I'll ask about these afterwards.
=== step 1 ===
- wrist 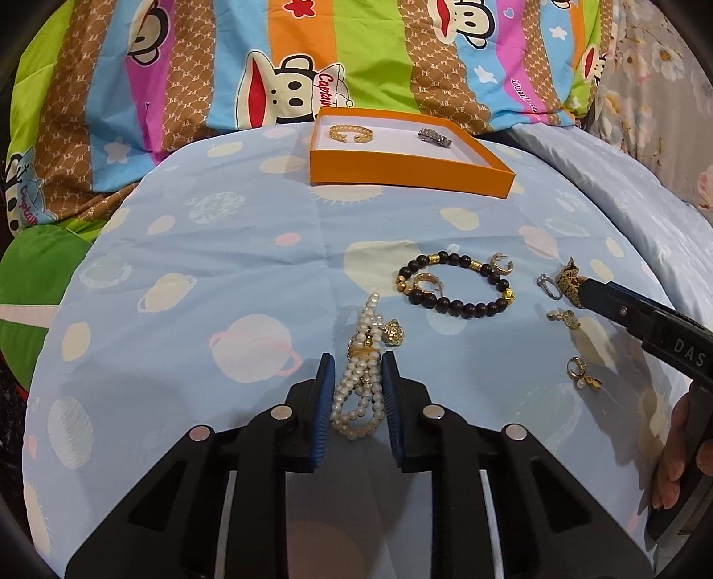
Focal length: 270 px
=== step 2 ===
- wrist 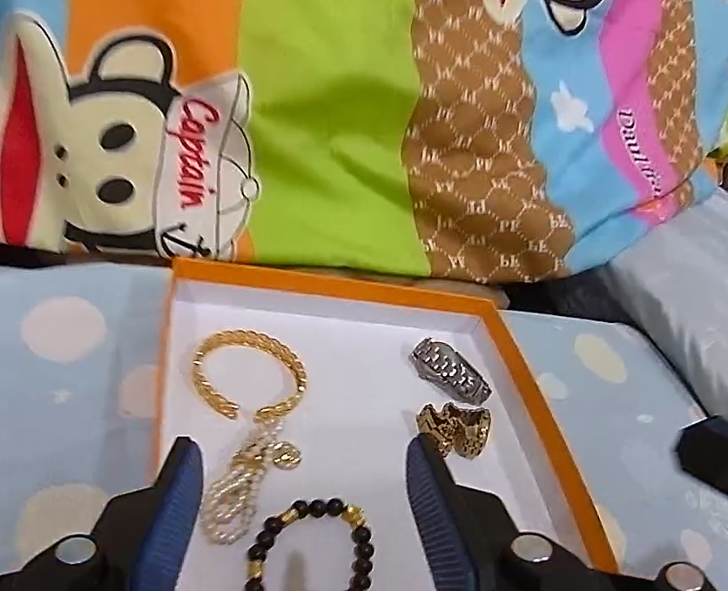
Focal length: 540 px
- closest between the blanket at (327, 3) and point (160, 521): Point (160, 521).
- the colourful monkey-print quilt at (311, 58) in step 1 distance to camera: 0.371 meters.
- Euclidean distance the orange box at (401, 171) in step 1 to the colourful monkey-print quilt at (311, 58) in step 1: 0.375 meters.
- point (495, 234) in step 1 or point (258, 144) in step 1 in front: Point (495, 234) in step 1.
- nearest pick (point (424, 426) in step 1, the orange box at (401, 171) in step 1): Point (424, 426) in step 1.
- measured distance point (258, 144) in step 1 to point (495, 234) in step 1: 0.298 meters.
